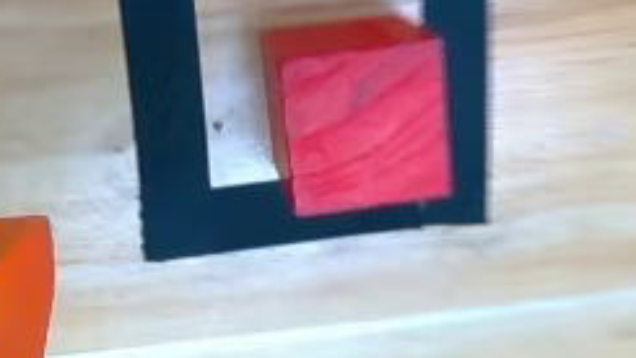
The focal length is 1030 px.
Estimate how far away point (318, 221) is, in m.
0.30
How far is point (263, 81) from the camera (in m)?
0.28
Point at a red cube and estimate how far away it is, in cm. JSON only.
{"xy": [356, 89], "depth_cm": 24.5}
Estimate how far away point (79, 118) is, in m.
0.28
